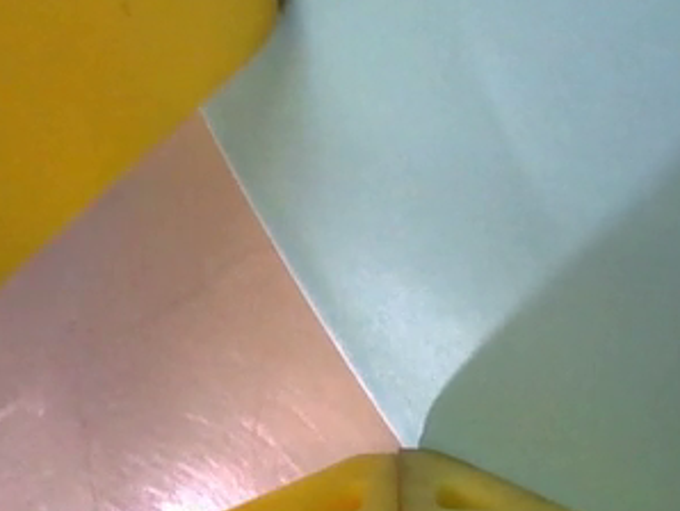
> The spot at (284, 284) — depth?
around 9.8cm
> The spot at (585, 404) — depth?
around 7.8cm
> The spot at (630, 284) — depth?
around 7.0cm
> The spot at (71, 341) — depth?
around 13.4cm
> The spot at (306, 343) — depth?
around 9.9cm
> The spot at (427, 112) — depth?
around 7.6cm
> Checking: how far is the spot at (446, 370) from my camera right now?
around 8.6cm
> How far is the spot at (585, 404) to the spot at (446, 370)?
around 1.4cm
